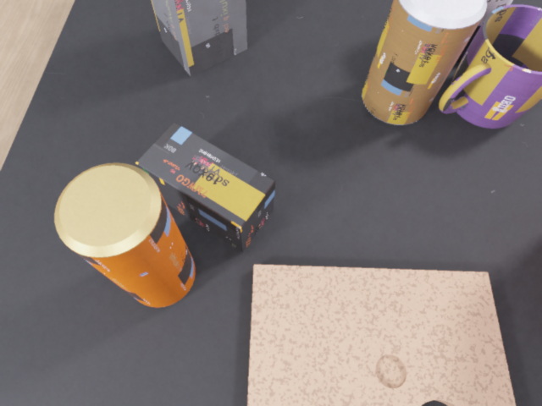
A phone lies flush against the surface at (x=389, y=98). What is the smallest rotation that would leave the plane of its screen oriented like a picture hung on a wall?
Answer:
~0 deg
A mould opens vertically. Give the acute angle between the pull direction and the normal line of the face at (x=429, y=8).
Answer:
~0 deg
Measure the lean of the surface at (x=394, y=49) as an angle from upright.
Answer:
~0 deg
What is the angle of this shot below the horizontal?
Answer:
~65 deg
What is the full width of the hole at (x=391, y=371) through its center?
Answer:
~22 millimetres
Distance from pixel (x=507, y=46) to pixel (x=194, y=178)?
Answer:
~331 millimetres
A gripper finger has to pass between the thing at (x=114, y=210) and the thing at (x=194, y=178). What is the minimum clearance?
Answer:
~24 millimetres
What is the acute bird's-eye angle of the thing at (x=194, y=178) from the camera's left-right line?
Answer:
~33 deg
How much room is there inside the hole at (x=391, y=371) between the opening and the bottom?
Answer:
~4 millimetres
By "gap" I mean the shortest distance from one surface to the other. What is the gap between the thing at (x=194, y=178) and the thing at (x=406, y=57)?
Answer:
~140 millimetres
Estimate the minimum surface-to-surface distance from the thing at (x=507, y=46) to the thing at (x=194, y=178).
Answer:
~172 millimetres
